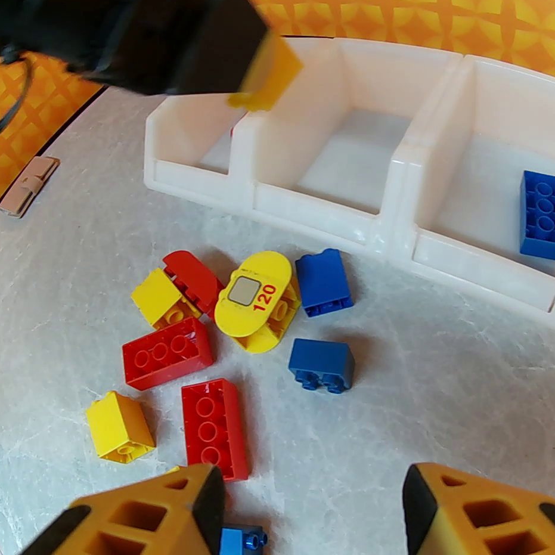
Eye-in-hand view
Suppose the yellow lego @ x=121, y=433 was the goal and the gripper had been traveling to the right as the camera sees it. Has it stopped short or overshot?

Overshot

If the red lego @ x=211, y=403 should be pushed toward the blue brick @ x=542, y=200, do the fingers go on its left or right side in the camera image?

Left

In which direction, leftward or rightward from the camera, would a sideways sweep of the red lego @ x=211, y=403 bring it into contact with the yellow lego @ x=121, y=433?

Leftward

